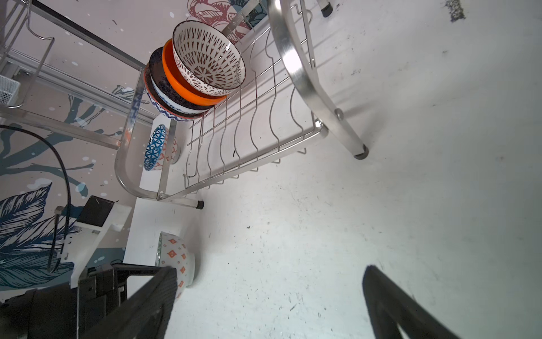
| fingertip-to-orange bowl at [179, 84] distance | 279 millimeters. |
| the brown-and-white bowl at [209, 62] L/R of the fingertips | Left. |
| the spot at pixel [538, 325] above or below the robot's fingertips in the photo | Below. |
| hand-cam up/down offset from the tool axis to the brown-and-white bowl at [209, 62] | Up 90 millimeters. |
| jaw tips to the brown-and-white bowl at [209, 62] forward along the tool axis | 317 millimeters. |
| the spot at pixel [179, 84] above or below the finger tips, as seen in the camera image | Above. |
